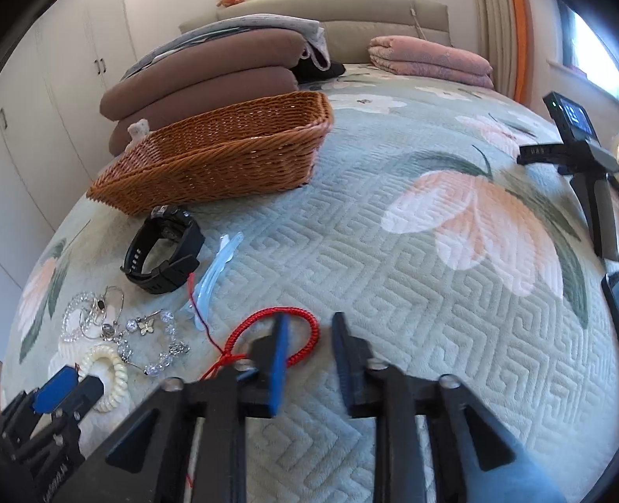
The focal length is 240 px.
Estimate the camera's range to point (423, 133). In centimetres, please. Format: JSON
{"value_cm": 29.4}
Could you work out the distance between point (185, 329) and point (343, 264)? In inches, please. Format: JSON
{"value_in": 4.5}
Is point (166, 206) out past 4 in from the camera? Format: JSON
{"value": true}
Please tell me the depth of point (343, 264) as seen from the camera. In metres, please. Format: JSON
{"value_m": 0.156}
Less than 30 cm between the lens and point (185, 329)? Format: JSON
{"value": true}
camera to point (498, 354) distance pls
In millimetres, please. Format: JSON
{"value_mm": 98}
